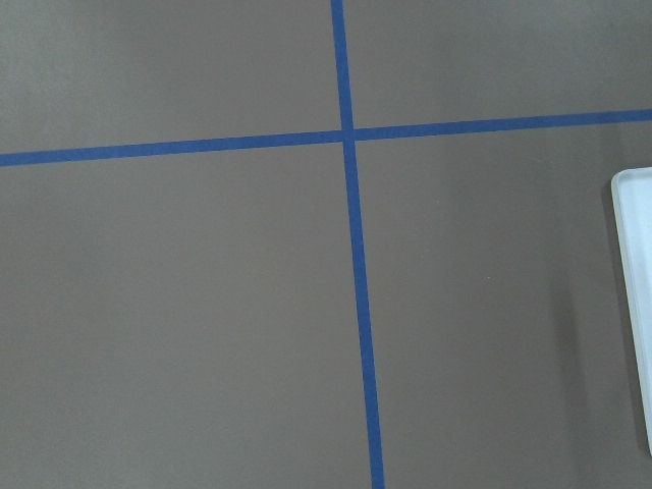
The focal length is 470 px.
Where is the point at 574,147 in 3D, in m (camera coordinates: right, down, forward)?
(0.209, -0.084, 0.399)

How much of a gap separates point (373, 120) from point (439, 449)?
27.1 cm

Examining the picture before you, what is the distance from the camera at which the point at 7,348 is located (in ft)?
1.206

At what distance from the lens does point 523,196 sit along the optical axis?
15.49 inches

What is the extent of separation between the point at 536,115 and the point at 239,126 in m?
0.249

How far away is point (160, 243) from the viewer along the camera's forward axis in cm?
37.9

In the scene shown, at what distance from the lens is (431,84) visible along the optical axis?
1.309 ft

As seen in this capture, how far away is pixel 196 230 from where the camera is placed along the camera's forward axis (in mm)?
381

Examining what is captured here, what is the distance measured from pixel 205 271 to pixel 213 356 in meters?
0.067

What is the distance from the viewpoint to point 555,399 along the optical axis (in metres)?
0.380

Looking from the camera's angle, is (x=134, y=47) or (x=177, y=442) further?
(x=134, y=47)

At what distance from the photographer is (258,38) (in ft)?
1.302

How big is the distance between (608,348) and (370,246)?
211mm

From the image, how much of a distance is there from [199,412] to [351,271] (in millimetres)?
162

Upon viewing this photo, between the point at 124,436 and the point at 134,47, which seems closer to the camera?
the point at 124,436

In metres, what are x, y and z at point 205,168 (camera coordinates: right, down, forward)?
(-0.099, -0.064, 0.386)

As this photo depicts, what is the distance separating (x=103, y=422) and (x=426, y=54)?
396mm

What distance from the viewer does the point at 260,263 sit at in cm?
38.1

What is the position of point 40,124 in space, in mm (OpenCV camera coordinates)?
(-232, -100, 383)

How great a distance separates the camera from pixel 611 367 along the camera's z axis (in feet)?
1.259
